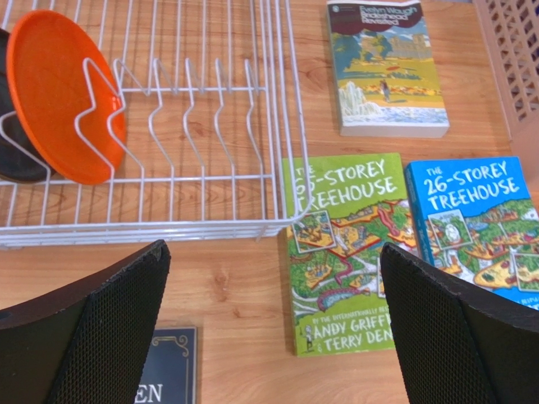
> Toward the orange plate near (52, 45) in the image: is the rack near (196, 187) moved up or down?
Up
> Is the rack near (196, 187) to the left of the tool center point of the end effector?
Yes
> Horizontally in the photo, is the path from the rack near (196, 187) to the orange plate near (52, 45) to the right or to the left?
Left
